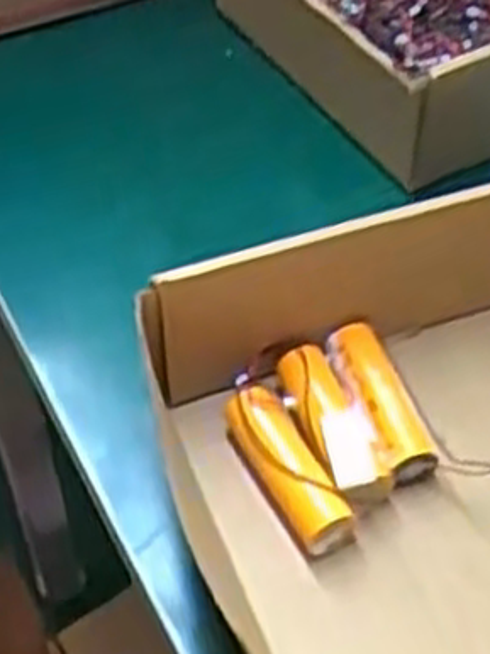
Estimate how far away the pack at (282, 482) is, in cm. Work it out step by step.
Edges: (236, 390), (339, 547)
True span: about 7.4 cm
Span in pixels = sqrt((339 - 236)^2 + (547 - 390)^2) = 188 px
Focal length: about 1140 px
Distance from the camera = focal length * true span / span in pixels = 1140 * 7.4 / 188 = 44.9 cm
